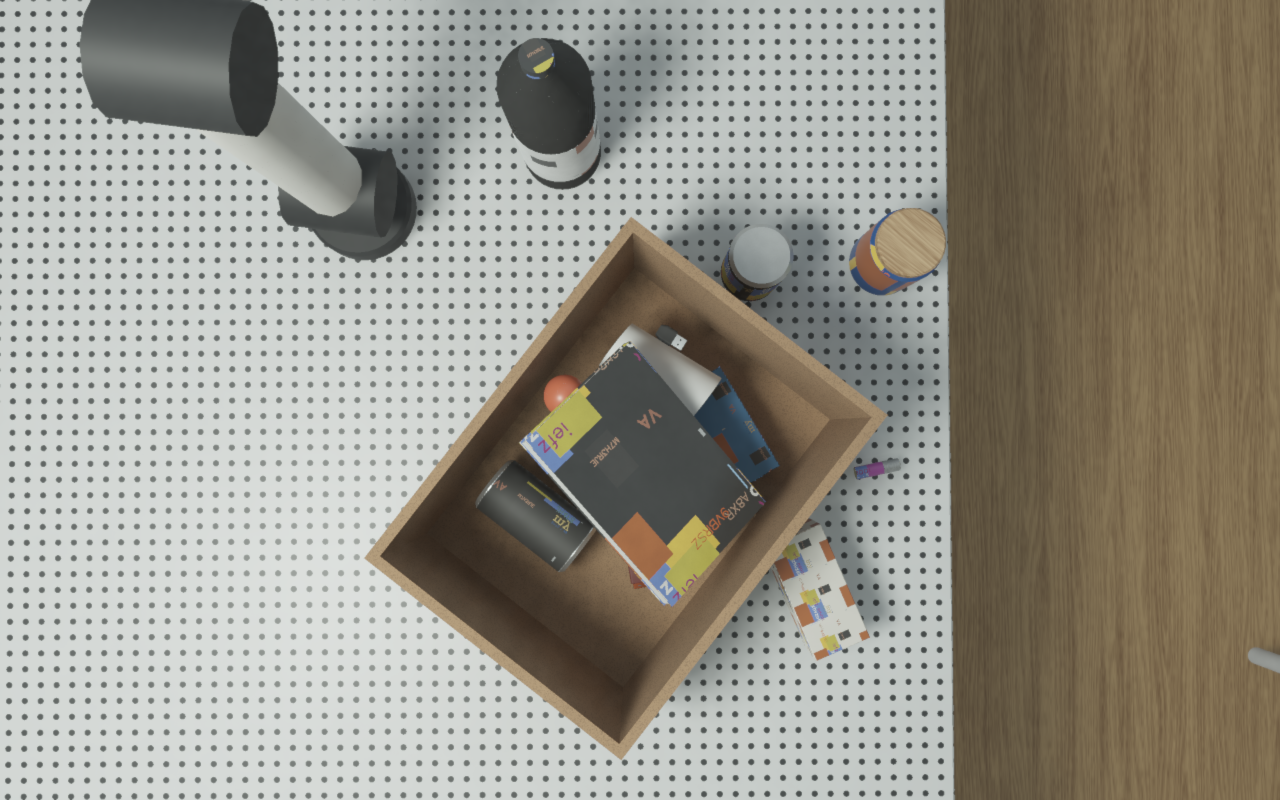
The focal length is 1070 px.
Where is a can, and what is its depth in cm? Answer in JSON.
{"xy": [535, 515], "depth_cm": 113.4}
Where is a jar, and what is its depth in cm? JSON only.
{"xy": [897, 251], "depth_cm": 107.3}
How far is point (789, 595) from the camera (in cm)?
112.4
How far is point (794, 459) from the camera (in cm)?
120.2
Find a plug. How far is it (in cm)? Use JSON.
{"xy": [670, 337], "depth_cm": 109.0}
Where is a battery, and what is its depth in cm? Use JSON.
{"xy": [877, 468], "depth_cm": 119.0}
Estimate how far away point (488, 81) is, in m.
1.217
